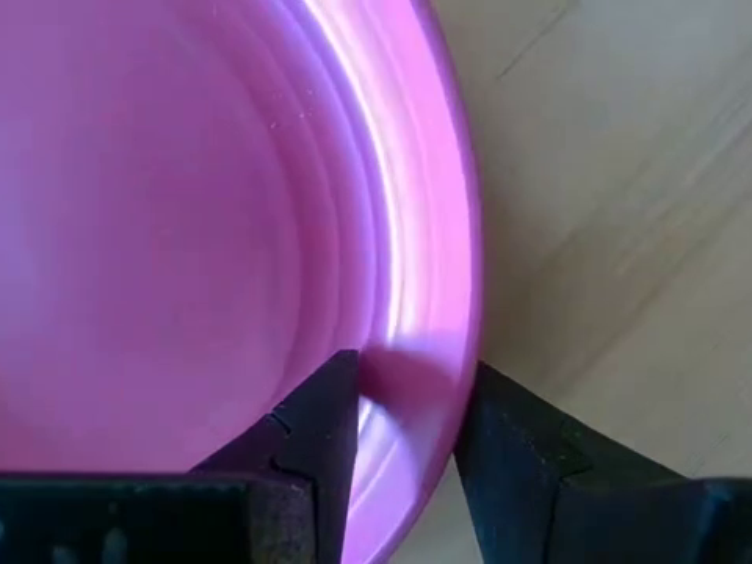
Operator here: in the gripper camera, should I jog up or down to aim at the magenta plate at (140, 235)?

up

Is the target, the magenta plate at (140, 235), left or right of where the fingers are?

left

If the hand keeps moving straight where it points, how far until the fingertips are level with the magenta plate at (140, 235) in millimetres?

10

